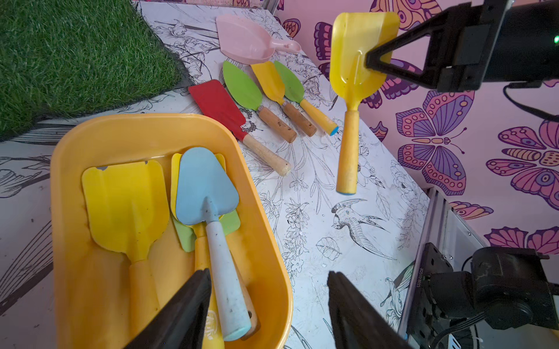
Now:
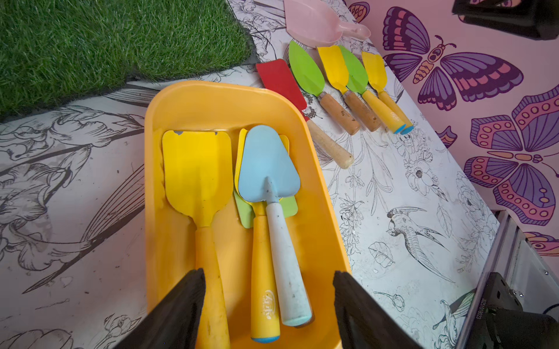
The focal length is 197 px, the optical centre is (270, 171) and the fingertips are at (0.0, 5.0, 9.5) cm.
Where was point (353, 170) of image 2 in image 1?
[296, 174]
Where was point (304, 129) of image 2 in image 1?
[235, 147]
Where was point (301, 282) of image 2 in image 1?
[239, 295]
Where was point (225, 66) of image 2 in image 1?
[154, 92]
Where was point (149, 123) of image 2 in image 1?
[57, 165]
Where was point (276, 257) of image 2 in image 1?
[215, 275]
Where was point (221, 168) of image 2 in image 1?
[155, 197]
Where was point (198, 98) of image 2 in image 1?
[119, 131]
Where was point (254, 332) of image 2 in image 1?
out of view
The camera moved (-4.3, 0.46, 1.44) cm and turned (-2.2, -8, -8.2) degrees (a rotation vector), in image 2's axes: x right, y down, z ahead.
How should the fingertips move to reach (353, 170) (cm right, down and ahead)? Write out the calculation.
Match in image 1: (296, 174)
Lens distortion: small
Corrected for the turn = (296, 174) rotated by (2.2, 8, 8.2) degrees = (324, 172)
Disparity in x = 324 − 353 = -29 px
Pixels from centre = 324 − 270 = 54 px
Depth = (focal length × move right − pixels from centre × move ahead) ÷ disparity = (197 × (-4.3) − 54 × 1.44) ÷ (-29) = (-847.1 − 77.76) ÷ (-29) = -924.86 ÷ (-29) = 31.9 cm
Right of the camera = (x − centre x) × depth ÷ focal length = (353 − 270) × 31.9 ÷ 197 = 13.4 cm
Down from the camera = (y − centre y) × depth ÷ focal length = (170 − 171) × 31.9 ÷ 197 = -0.2 cm
Offset = (right, down, depth) − fingertips = (13.4, -0.2, 31.9) − (0.0, 5.0, 9.5) = (13.4, -5.2, 22.4) cm
Between the fingers? no
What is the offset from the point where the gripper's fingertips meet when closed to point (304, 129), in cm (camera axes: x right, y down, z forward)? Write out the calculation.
Match in image 1: (235, 147)
Lens distortion: small
Corrected for the turn = (235, 147) rotated by (2.2, 8, 8.2) degrees = (267, 137)
Disparity in x = 267 − 304 = -37 px
Pixels from centre = 267 − 270 = -3 px
Depth = (focal length × move right − pixels from centre × move ahead) ÷ disparity = (197 × (-4.3) − (-3) × 1.44) ÷ (-37) = (-847.1 − (-4.32)) ÷ (-37) = -842.78 ÷ (-37) = 22.8 cm
Right of the camera ≈ 4.0 cm
Down from the camera ≈ -4.5 cm
Offset = (right, down, depth) − fingertips = (4.0, -4.5, 22.8) − (0.0, 5.0, 9.5) = (4.0, -9.5, 13.3) cm
Between the fingers? no
